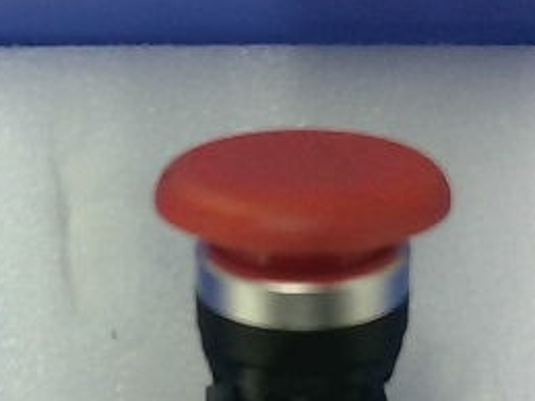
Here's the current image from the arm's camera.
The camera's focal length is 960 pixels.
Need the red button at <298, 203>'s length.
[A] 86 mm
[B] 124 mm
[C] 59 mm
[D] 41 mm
D

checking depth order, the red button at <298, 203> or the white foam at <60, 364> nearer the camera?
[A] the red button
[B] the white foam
A

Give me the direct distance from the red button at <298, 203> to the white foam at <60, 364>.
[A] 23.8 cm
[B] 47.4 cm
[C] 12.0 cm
C

